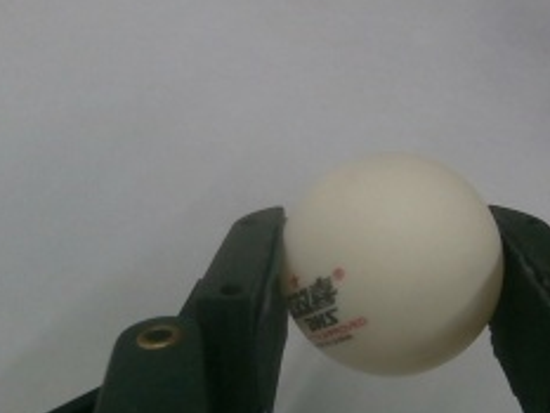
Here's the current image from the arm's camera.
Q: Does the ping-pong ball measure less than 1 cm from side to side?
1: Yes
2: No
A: 2
